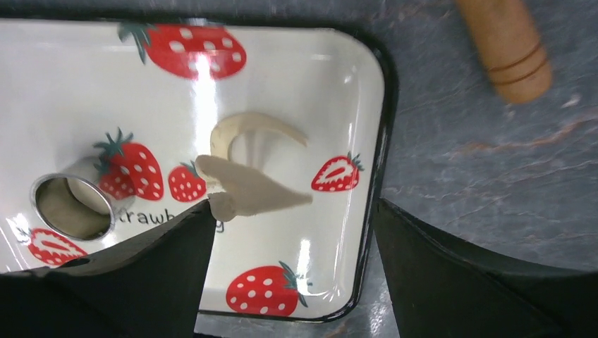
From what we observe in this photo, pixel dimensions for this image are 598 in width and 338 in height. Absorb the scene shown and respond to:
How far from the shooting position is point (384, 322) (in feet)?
1.043

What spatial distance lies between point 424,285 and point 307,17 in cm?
16.8

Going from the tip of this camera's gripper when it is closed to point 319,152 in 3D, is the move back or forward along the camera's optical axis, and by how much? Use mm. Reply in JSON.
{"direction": "forward", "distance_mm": 78}

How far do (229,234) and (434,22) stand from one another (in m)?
0.224

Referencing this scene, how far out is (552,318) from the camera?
50 millimetres

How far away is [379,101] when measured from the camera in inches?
8.05

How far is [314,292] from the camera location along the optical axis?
296 millimetres

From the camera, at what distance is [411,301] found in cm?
10.1

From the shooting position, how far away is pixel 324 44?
0.631ft

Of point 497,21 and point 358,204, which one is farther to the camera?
point 358,204

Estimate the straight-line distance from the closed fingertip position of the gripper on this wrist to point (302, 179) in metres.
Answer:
0.091

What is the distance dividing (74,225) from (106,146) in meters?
0.071

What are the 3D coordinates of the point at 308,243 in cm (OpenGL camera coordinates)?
(1.0, -6.5, -27.0)

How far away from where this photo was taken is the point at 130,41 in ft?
0.650

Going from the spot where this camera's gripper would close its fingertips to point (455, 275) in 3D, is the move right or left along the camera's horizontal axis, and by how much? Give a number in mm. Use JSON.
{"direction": "right", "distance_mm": 39}

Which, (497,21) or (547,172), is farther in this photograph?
(547,172)

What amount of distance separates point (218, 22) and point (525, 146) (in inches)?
9.17

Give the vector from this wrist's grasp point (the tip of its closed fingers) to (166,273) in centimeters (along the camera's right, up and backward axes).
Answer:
(-3.9, -1.5, 5.6)

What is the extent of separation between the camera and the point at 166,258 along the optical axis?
92mm

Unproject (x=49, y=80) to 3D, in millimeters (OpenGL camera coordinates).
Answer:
(-177, 64, -215)

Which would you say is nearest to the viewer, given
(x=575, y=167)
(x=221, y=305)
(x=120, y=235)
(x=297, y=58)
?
(x=297, y=58)

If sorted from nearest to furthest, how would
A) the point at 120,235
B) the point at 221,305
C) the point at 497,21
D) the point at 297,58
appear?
the point at 497,21 → the point at 297,58 → the point at 120,235 → the point at 221,305

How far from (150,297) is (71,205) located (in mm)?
224

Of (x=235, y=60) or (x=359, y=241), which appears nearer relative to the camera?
(x=235, y=60)

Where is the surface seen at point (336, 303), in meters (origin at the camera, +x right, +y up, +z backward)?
(0.038, -0.129, -0.294)

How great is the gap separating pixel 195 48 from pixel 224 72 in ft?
0.076

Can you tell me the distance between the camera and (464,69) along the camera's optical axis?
0.200m
